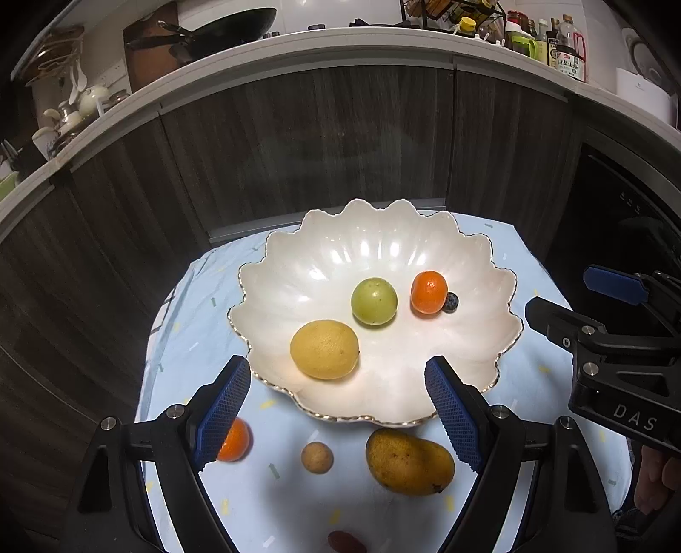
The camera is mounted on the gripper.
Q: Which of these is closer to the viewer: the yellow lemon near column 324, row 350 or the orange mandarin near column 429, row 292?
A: The yellow lemon.
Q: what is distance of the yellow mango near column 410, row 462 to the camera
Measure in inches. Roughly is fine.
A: 6 in or so.
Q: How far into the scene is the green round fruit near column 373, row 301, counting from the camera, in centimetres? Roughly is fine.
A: Somewhere near 25 cm.
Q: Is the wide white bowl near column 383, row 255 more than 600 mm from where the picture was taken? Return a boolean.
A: false
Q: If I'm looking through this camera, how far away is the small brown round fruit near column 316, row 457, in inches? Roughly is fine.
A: The camera is 7 in from the small brown round fruit near column 316, row 457.
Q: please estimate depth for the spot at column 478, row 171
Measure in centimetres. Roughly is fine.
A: The spot at column 478, row 171 sits about 50 cm away.
